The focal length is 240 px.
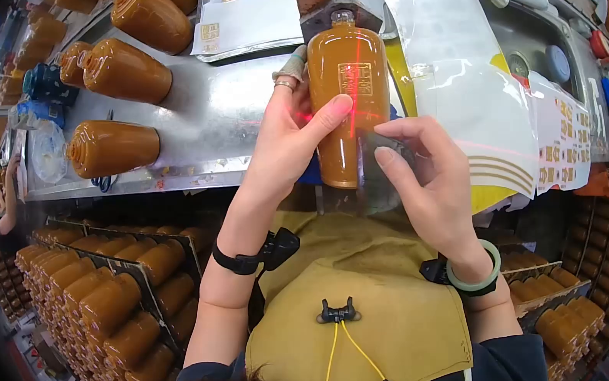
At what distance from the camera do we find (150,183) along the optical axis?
1.236 feet

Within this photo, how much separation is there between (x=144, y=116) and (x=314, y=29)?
35.4 cm

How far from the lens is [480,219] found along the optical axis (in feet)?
3.21

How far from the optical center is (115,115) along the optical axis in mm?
377

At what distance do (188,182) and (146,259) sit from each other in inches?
13.82

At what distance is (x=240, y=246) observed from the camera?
10.10 inches

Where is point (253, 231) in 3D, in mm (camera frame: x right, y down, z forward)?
(-57, 46, 257)

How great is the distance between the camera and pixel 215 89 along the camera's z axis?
0.34m

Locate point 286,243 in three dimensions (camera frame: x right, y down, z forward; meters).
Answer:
(-0.023, 0.068, 0.304)

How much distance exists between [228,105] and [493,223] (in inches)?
53.33

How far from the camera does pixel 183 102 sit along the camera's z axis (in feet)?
1.16

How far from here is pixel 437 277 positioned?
0.873 feet

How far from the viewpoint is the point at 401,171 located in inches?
7.47

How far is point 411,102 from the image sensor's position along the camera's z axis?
0.30m

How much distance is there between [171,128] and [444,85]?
0.46m

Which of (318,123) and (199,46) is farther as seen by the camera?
(199,46)

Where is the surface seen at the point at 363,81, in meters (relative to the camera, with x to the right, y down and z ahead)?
(0.053, -0.098, 0.194)

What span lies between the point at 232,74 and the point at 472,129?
1.274 ft

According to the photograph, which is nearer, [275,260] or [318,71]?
[318,71]

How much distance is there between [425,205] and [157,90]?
42.1 centimetres

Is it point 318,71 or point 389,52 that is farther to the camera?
point 389,52
